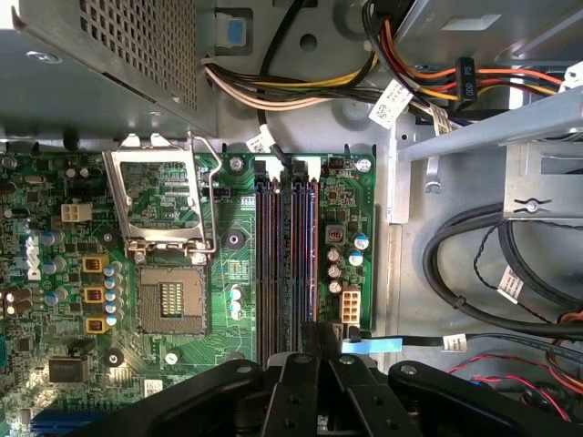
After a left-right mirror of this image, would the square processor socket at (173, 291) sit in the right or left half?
Right

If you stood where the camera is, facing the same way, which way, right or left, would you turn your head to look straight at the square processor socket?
Left

